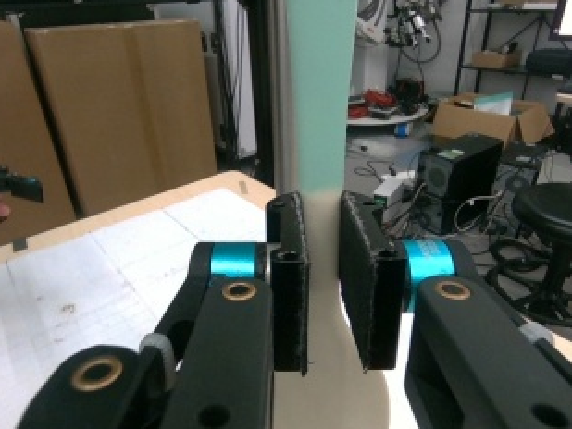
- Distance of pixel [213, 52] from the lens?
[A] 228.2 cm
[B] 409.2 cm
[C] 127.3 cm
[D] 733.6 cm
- A
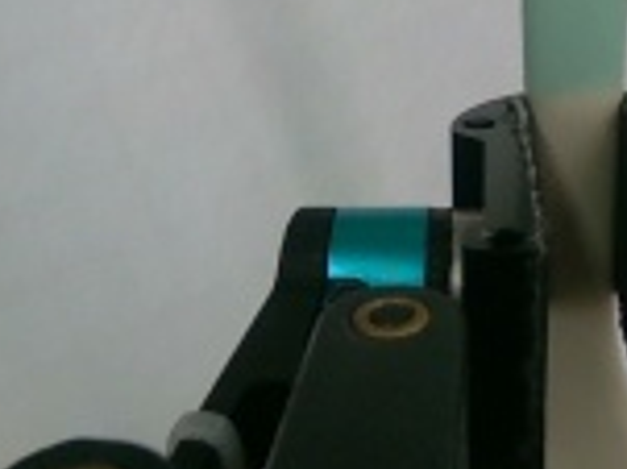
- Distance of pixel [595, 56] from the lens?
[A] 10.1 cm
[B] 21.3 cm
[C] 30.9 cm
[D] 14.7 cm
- A
